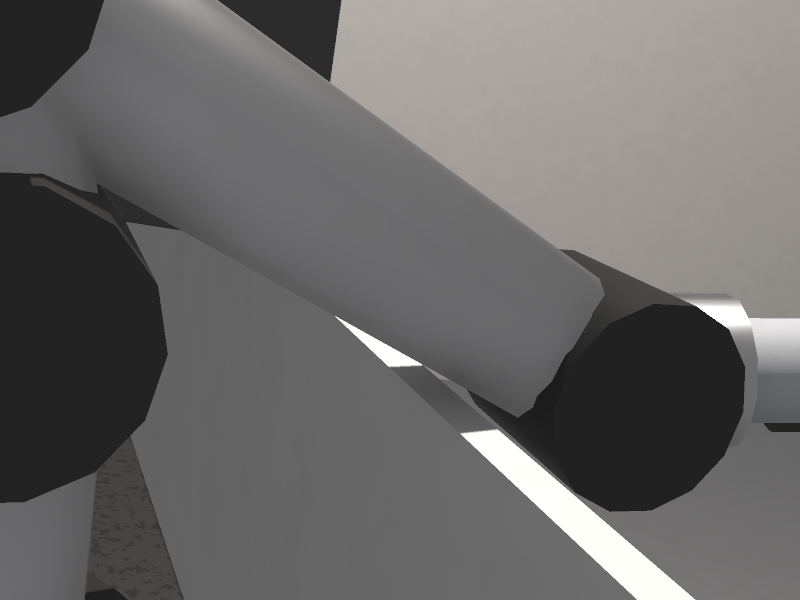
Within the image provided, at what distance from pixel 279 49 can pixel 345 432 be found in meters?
0.237

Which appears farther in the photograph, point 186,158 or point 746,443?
point 746,443

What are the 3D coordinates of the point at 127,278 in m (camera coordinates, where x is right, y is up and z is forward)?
(-0.083, 0.007, 0.316)

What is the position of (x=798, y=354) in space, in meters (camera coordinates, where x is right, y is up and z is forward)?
(0.195, -0.027, 0.505)

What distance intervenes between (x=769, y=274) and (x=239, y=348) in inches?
147.56

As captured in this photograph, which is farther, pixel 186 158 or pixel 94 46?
pixel 186 158

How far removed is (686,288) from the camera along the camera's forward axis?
410.4 cm

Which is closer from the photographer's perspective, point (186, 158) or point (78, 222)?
point (78, 222)

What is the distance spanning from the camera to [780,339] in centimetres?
50.8

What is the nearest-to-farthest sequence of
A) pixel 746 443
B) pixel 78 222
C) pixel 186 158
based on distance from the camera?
pixel 78 222, pixel 186 158, pixel 746 443

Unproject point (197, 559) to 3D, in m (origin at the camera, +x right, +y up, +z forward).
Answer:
(-0.168, -0.216, 0.858)

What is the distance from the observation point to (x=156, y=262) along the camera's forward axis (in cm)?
112.4

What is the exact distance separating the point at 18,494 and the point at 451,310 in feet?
0.589

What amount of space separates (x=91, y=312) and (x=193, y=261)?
2.083 feet

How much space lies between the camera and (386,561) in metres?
0.488

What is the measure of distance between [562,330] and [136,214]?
0.371m

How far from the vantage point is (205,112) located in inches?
13.44

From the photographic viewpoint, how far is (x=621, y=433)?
469mm

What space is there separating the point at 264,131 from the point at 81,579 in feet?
0.581

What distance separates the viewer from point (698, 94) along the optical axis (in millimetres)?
3905

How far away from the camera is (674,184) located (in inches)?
156.75

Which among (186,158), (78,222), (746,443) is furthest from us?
(746,443)

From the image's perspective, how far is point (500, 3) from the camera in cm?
368.8
